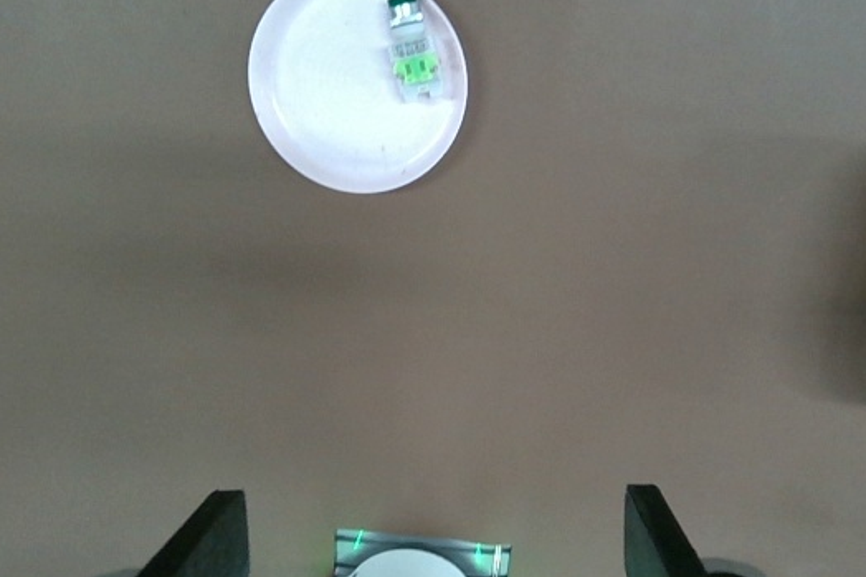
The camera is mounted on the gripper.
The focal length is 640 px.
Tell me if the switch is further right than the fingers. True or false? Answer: False.
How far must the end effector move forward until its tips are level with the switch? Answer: Something like 366 millimetres.
